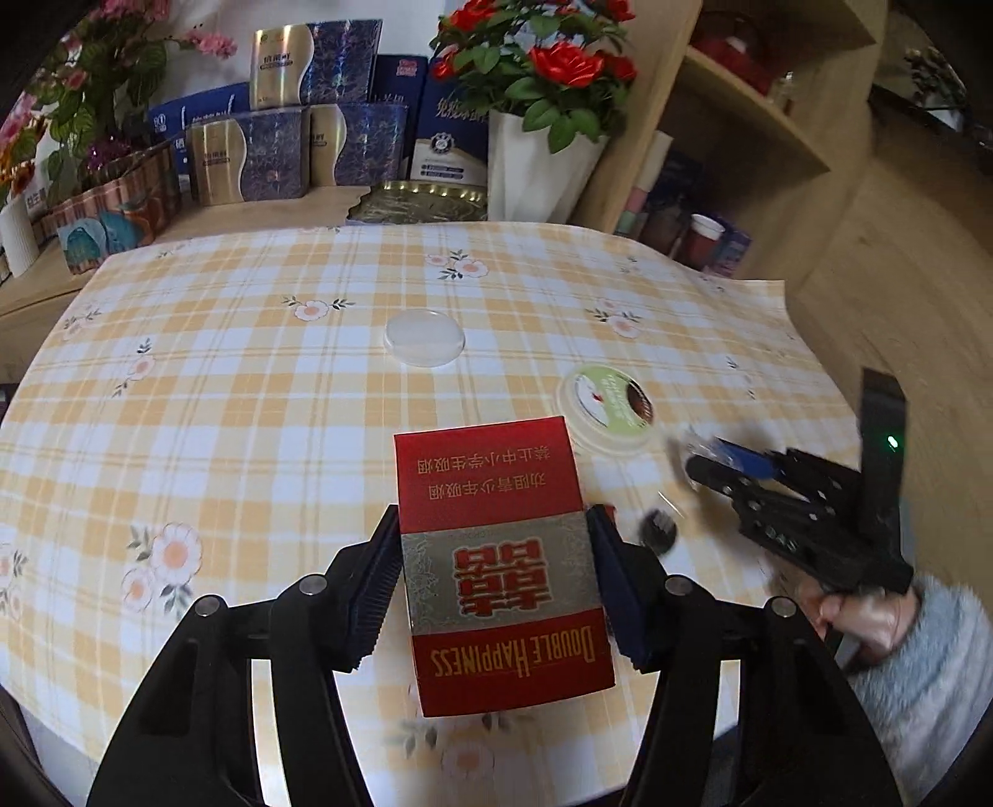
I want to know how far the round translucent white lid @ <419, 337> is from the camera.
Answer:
29.5 centimetres.
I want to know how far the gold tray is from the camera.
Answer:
55.3 centimetres.
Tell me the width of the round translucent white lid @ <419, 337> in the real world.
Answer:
6.5 centimetres.
